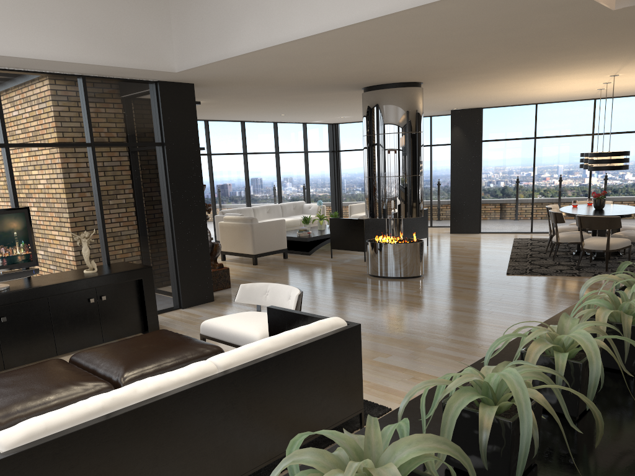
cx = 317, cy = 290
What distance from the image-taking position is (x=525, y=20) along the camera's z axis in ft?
14.3

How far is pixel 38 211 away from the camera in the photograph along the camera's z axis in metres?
5.64

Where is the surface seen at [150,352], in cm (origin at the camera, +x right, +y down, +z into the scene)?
(-116, 43, 380)

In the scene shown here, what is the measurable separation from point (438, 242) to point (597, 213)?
3.58 meters

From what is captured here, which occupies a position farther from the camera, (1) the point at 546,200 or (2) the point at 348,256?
(1) the point at 546,200

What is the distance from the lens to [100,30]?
17.2ft

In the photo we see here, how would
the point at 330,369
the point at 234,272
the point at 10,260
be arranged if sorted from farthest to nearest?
the point at 234,272 → the point at 10,260 → the point at 330,369

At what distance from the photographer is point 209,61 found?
5447mm

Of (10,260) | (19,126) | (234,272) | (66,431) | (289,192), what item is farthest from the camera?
(289,192)

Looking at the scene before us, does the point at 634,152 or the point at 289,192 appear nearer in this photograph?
the point at 634,152

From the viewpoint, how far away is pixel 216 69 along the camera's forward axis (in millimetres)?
5782

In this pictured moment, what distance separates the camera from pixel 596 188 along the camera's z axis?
1143 centimetres

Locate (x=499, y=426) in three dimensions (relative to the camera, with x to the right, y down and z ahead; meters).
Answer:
(0.34, 0.26, 1.03)

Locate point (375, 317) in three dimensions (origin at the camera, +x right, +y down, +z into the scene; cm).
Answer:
(65, 30, 616)

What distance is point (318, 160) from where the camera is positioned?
14.2 meters

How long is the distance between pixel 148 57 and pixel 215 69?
0.68 meters

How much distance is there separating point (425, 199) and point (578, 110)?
13.2 ft

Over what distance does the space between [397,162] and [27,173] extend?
182 inches

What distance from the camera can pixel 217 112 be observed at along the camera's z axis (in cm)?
1015

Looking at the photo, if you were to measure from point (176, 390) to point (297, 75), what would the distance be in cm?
499

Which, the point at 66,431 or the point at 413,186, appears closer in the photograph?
the point at 66,431

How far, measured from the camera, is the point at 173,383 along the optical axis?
2.46 metres

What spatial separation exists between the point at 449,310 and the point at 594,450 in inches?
203
